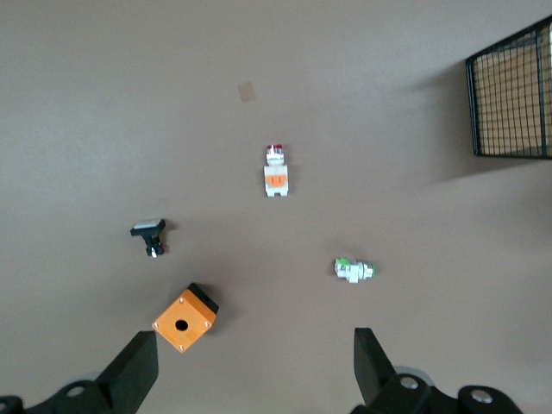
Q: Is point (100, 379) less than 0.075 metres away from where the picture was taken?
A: No
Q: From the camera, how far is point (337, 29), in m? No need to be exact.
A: About 0.52 metres
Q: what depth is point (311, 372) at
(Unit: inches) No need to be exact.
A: About 25 inches
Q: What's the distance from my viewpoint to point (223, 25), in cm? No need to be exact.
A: About 52 centimetres
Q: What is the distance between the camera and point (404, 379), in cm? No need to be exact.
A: About 10 centimetres
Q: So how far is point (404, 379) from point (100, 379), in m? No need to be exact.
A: About 0.10 metres
